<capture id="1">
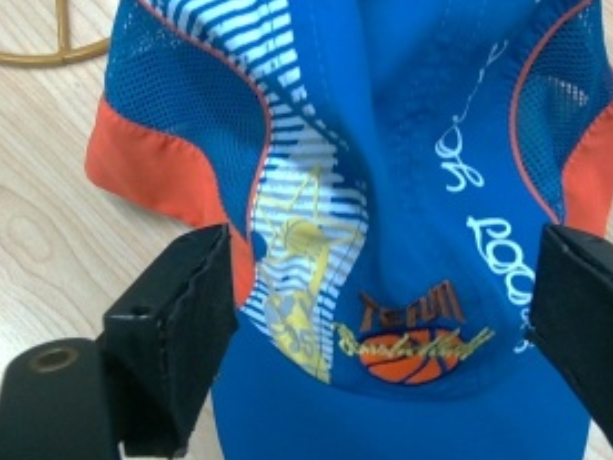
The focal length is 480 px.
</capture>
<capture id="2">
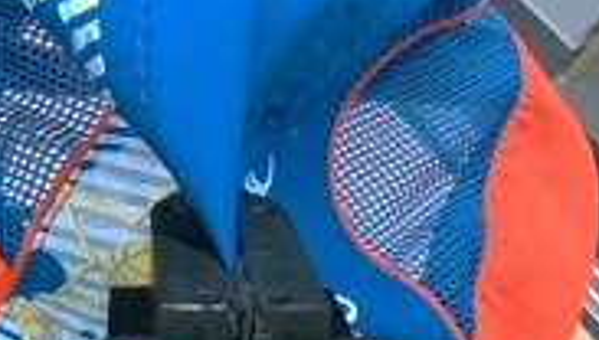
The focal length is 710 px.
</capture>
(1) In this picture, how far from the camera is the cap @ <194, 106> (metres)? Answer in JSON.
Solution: {"estimate_m": 0.092}
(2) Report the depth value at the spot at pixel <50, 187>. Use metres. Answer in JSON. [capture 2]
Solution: {"estimate_m": 0.125}
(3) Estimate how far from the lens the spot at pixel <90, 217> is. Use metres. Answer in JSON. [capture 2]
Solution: {"estimate_m": 0.125}
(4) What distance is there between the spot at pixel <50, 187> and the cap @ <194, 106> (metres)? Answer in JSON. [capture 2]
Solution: {"estimate_m": 0.047}
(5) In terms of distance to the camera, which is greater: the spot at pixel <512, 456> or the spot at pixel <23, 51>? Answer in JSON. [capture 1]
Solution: {"estimate": "spot at pixel <23, 51>"}
